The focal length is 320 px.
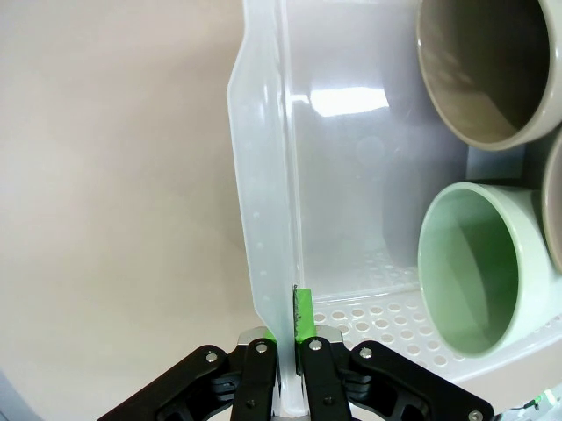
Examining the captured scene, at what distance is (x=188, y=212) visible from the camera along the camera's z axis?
0.183 metres

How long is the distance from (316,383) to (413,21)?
0.189 meters

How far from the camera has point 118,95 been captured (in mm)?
156

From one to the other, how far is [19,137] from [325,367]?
0.753 feet

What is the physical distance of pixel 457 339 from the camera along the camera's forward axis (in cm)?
14.8

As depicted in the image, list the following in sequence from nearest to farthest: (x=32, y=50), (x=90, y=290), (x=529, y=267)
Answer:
1. (x=529, y=267)
2. (x=32, y=50)
3. (x=90, y=290)

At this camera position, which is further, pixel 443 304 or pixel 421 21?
pixel 443 304

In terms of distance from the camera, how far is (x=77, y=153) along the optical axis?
0.168m

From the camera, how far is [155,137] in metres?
0.166

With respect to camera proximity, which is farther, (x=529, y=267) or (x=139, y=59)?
(x=139, y=59)

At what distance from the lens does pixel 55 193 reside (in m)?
0.177

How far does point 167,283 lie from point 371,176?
0.148 meters

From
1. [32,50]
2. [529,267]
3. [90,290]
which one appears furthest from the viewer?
[90,290]

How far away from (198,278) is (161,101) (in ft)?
0.367

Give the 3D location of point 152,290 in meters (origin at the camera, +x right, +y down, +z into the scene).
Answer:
(-0.088, 0.052, 0.204)

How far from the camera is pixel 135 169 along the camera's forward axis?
17.2 centimetres

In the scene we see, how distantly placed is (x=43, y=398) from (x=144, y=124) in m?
0.378

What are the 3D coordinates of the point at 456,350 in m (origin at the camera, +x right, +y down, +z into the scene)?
(0.094, 0.072, 0.141)

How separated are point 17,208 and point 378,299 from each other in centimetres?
27.6

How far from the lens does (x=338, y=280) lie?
0.685 ft

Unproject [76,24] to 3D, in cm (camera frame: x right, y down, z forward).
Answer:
(-12.1, -11.4, 13.7)

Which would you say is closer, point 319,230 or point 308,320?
point 308,320

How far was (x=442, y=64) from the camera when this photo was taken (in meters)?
0.148
